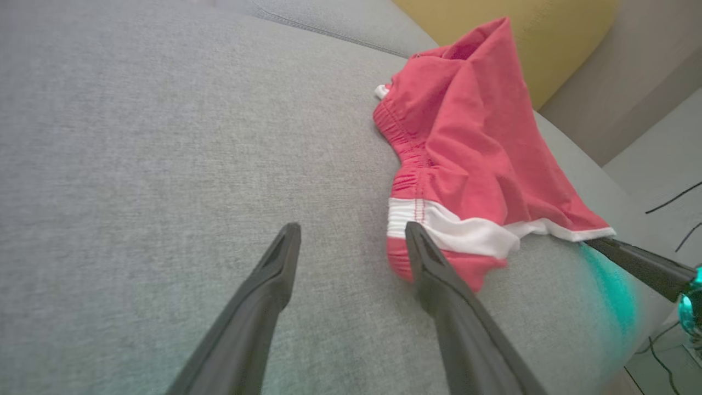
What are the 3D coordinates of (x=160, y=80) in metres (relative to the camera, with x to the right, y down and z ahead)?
(-0.121, -0.083, 0.166)

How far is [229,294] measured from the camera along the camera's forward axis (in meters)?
0.112

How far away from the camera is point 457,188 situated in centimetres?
13.7

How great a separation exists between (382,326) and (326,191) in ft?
0.264

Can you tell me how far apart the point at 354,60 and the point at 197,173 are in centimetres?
24.4

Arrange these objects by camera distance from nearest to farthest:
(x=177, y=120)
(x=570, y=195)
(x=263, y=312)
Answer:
(x=263, y=312), (x=177, y=120), (x=570, y=195)

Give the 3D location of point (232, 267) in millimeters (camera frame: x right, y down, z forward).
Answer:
(-52, 25, 118)

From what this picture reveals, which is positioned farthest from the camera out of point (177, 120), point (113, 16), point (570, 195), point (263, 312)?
point (570, 195)

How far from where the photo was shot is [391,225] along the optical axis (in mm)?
129

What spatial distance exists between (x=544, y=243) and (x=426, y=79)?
171mm

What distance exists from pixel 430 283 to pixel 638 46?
1029 millimetres

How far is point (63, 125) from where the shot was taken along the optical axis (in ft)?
0.406

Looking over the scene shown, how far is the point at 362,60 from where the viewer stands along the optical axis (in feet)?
1.040

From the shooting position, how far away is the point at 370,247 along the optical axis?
0.153m

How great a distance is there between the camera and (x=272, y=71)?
0.719ft

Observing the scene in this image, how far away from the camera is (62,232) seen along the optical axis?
0.327ft

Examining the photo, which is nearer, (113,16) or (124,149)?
(124,149)

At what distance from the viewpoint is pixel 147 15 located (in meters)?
0.216

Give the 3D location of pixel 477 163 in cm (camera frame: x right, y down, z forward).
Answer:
(7.2, -2.7, 15.2)

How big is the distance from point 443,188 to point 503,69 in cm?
11.8

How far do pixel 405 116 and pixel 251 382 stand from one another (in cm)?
18.9

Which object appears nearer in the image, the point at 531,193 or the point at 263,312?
the point at 263,312

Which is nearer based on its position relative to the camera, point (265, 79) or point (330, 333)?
point (330, 333)
